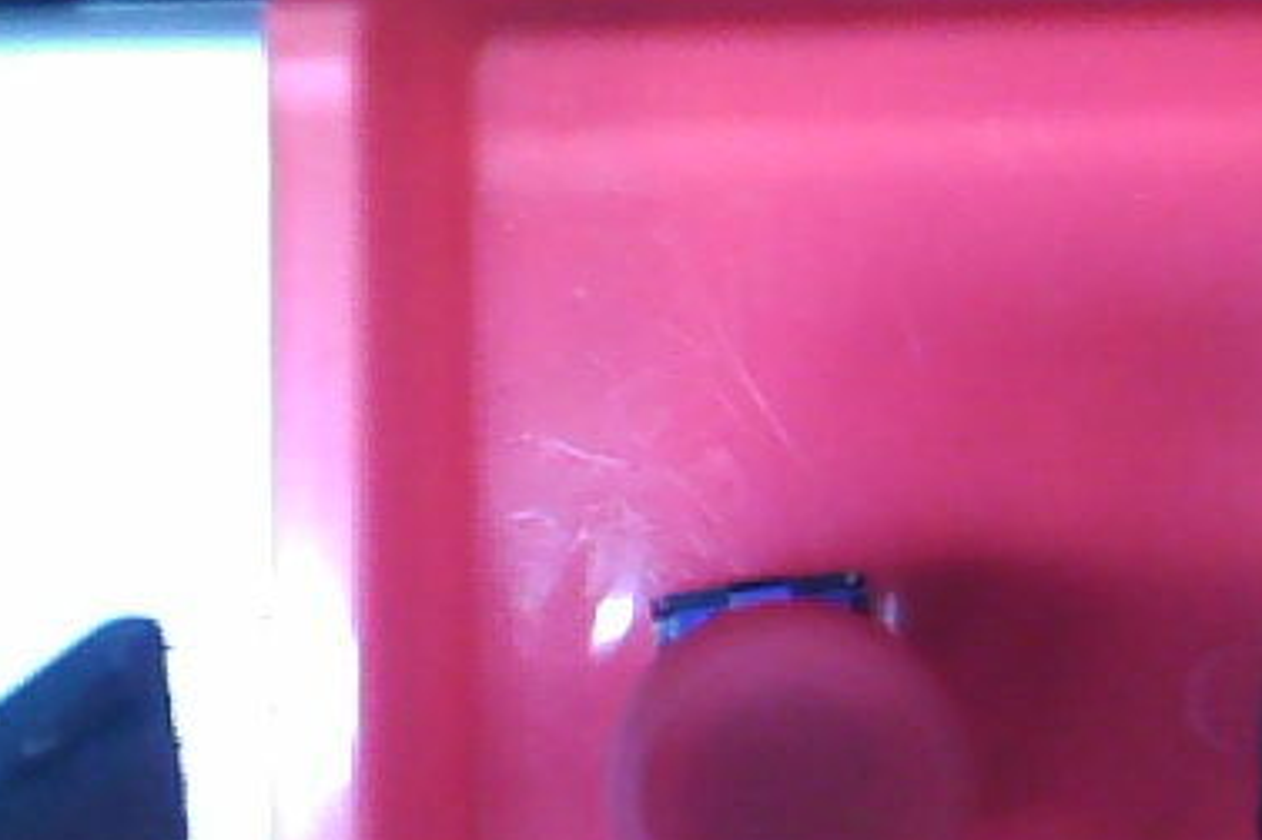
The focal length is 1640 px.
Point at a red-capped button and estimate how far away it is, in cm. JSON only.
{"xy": [791, 788], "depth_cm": 16.4}
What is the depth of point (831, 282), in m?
0.248
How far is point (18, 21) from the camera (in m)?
0.253
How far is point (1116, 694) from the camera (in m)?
0.241
